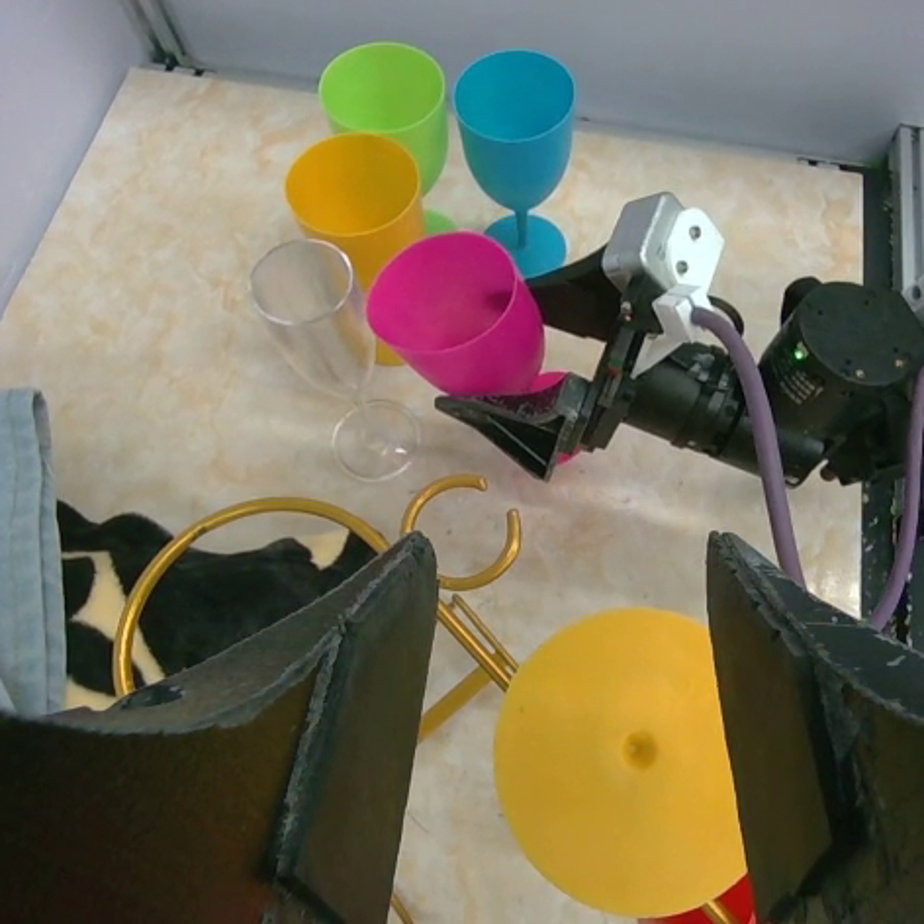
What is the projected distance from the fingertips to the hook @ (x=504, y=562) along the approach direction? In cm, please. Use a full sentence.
The along-axis distance from the fingertips to the hook @ (x=504, y=562) works out to 3 cm.
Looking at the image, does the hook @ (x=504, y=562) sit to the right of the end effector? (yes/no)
No.
